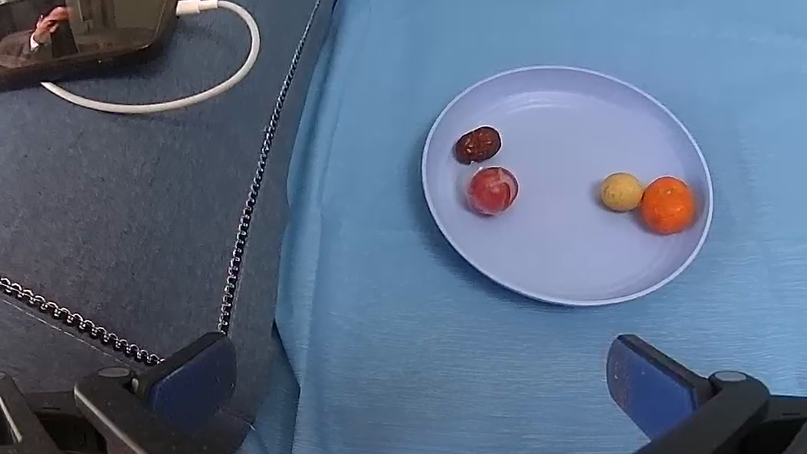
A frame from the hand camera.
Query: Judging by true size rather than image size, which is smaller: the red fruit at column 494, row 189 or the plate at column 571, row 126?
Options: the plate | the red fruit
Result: the red fruit
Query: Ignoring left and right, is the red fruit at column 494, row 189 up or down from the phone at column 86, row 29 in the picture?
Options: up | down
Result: down
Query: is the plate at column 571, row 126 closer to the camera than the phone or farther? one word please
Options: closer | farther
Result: farther
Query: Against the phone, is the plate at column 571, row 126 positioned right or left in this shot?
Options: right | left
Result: right
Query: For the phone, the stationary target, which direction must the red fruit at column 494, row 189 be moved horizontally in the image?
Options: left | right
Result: left
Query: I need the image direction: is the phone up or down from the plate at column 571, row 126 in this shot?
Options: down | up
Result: up
